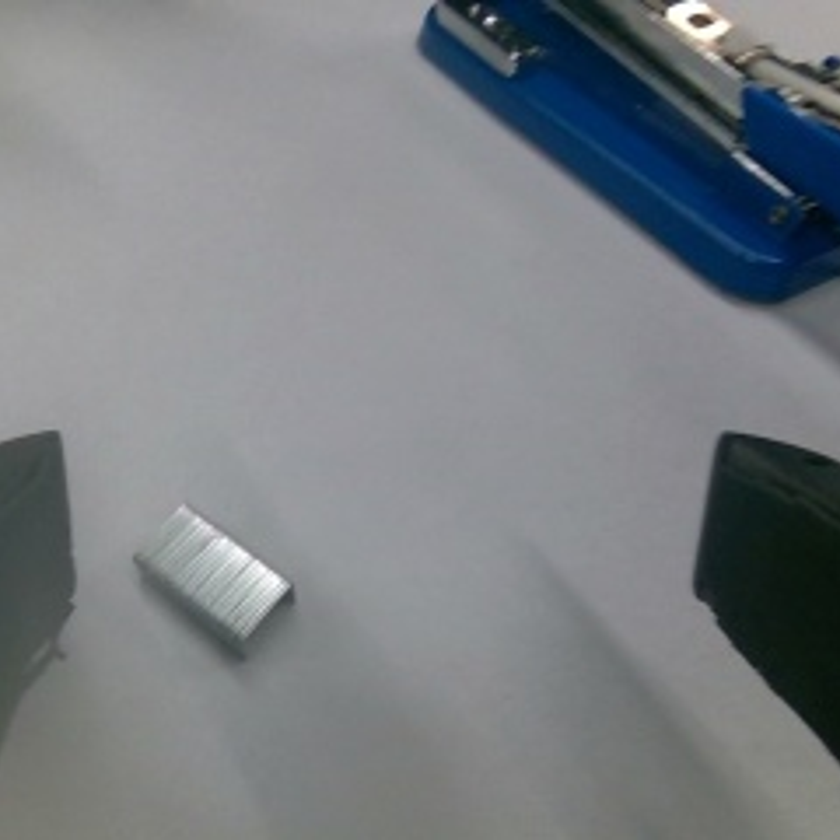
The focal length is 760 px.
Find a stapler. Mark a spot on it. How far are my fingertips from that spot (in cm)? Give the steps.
Where the fingertips would meet: at (373, 463), depth: about 11.2 cm
Stapler: at (775, 162), depth: about 15.3 cm
Forward = object depth - fingertip depth = 15.3 - 11.2 = 4.1 cm
Right of the fingertips: about 8.5 cm
Down from the fingertips: about -5.9 cm
Distance = sqrt(forward^2 + right^2 + down^2) = sqrt(4.1^2 + 8.5^2 + (-5.9)^2) = 11.1 cm
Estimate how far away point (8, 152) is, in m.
0.203
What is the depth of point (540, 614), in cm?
12.3
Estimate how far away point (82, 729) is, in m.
0.115
